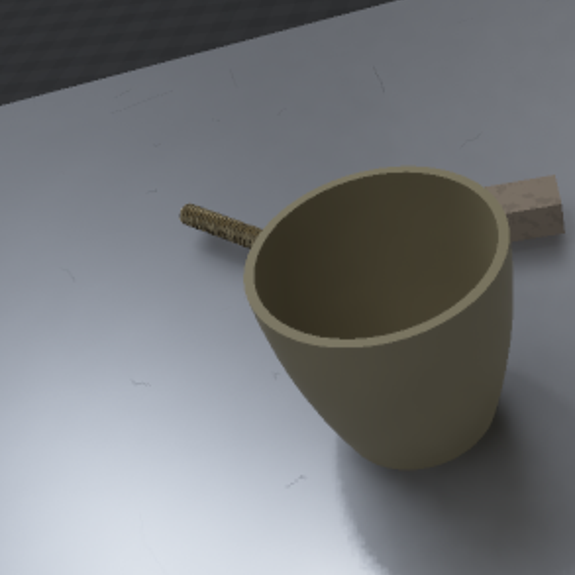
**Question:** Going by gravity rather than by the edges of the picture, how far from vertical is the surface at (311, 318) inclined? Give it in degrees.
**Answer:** About 11°

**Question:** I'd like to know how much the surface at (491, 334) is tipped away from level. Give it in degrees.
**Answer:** About 84°

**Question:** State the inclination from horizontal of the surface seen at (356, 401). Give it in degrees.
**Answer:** About 82°

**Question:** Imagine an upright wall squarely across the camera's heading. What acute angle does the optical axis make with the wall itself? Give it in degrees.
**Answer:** About 50°

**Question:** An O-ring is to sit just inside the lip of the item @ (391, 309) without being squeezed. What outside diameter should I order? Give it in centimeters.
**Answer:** About 6cm

